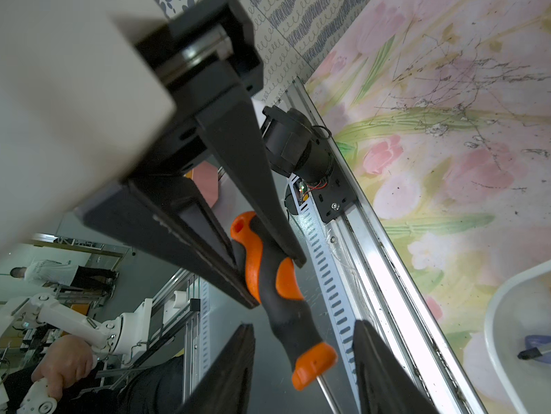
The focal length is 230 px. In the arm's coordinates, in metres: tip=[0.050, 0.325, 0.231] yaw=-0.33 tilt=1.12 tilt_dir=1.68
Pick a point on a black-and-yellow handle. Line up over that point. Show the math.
Black-and-yellow handle: pixel (270, 279)
Going straight down, the gripper lands at: (302, 334)
Gap right in the picture ≈ -0.010 m
Gap up in the picture ≈ 0.021 m
Picture right, in the arm's axes = (cos(yaw), sin(yaw)) = (cos(-0.33), sin(-0.33)) = (0.946, -0.324)
Picture up, in the arm's axes = (-sin(yaw), cos(yaw)) = (0.324, 0.946)
Move = gap right × picture right + gap up × picture up = -0.010 × (0.946, -0.324) + 0.021 × (0.324, 0.946) = (-0.003, 0.023) m
New position = tip + move = (0.050, 0.325) + (-0.003, 0.023) = (0.047, 0.348) m
Length of the move = √((-0.003)² + 0.023²) = 0.023 m
Lined up already (within 0.02 m)? 0.023 ≥ 0.02, so no
